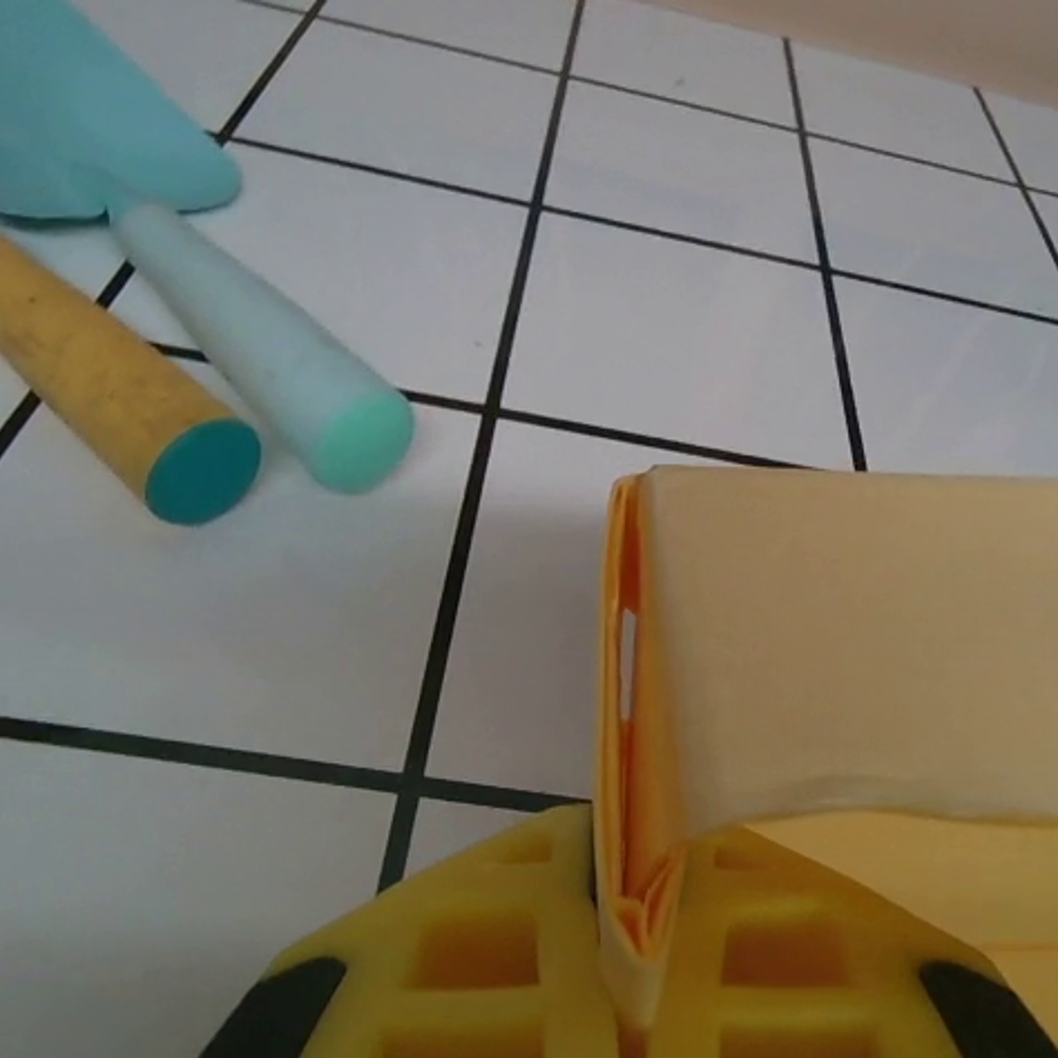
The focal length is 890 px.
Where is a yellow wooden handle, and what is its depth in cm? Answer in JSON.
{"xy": [126, 400], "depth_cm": 17.1}
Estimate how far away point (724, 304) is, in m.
0.274
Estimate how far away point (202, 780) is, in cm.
15.2
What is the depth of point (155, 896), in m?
0.139
